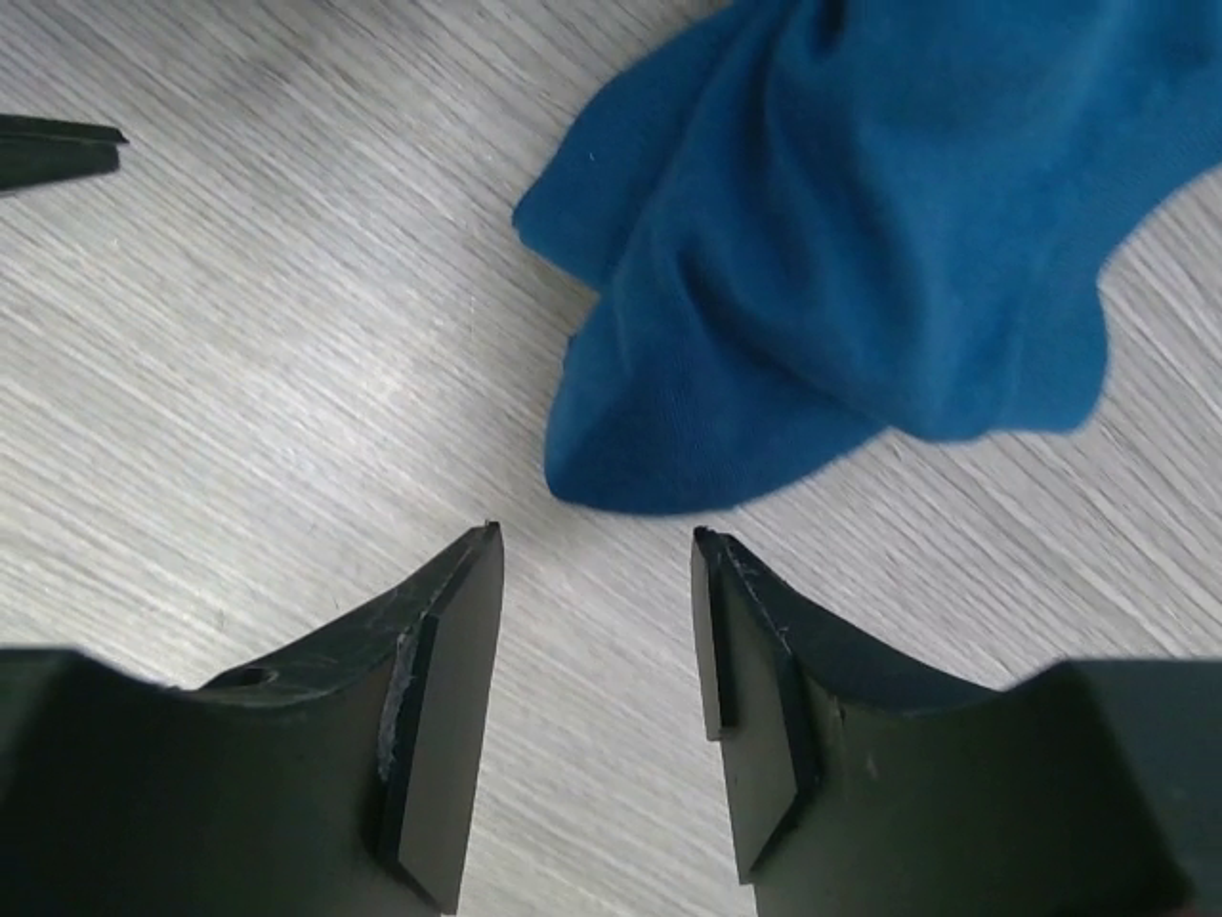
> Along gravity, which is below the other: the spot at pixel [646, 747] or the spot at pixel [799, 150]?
The spot at pixel [646, 747].
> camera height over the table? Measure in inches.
~6.1 inches.
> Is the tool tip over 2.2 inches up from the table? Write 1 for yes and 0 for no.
0.
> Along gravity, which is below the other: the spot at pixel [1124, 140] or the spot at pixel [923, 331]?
The spot at pixel [1124, 140].
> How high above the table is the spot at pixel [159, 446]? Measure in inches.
~0.0 inches.
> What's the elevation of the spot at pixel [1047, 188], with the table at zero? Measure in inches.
~1.1 inches.
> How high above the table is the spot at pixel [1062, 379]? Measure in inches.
~0.9 inches.
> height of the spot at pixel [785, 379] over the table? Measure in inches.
~1.6 inches.
